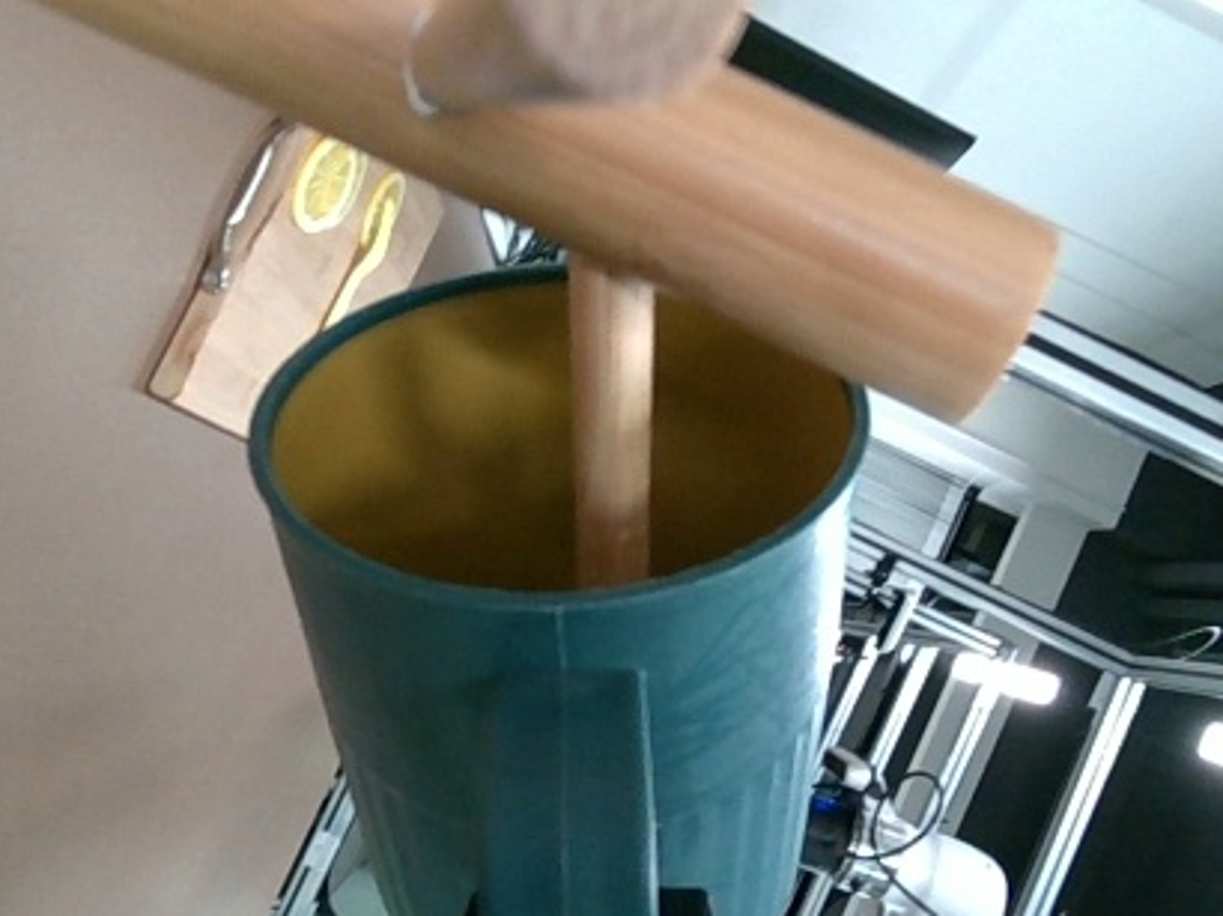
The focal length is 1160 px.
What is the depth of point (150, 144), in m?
0.510
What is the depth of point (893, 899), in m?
1.203
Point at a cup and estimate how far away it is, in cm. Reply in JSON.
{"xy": [562, 753], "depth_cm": 11.8}
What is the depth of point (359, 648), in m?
0.133
